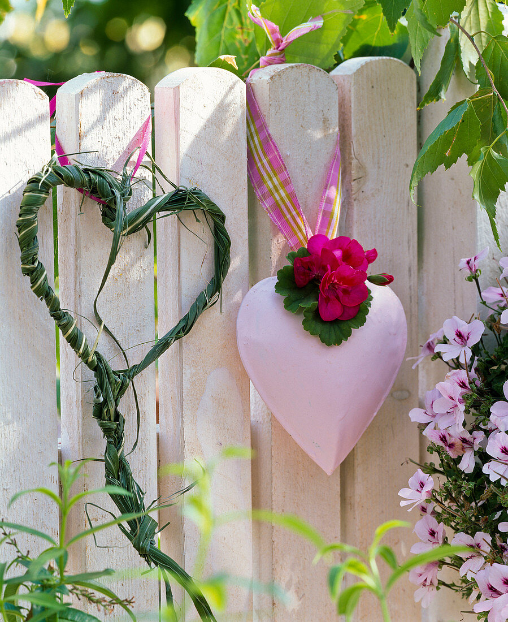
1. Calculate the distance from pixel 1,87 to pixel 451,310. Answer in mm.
About 453 mm.
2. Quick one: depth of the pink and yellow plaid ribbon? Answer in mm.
Looks like 790 mm.
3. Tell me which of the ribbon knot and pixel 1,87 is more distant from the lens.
Farther: the ribbon knot
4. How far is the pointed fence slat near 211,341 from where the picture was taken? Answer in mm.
Approximately 775 mm.
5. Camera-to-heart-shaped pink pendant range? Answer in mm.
Maybe 738 mm.
